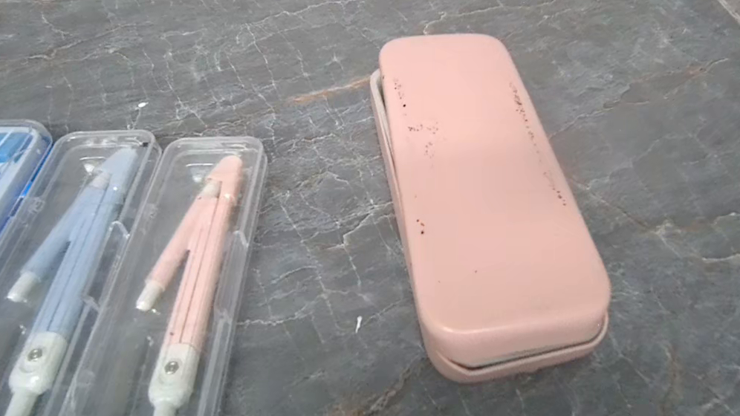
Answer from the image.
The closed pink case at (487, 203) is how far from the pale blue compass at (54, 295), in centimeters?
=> 17.0 centimeters.
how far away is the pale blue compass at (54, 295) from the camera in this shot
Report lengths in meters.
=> 0.191 meters.
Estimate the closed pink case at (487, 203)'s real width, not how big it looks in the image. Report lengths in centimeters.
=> 7.1 centimeters.
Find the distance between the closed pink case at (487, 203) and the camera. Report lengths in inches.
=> 7.9 inches.
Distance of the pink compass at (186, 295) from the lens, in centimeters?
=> 19.3 centimeters.
